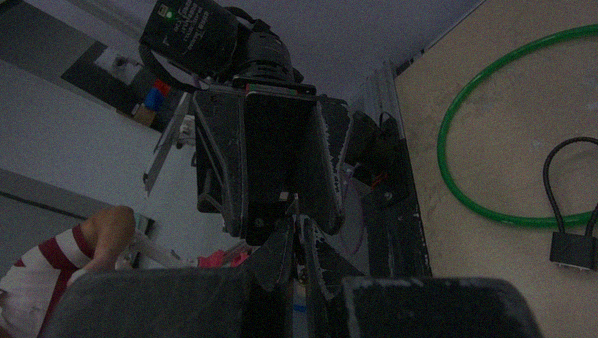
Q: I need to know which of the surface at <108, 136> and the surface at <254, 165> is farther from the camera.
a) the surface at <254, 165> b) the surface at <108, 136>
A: b)
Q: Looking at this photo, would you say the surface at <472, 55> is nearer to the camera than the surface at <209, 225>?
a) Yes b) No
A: a)
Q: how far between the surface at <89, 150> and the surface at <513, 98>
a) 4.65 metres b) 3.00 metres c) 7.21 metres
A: b)
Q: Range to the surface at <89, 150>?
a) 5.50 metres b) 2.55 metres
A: b)
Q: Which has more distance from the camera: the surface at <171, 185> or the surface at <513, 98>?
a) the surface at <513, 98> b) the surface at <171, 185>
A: b)
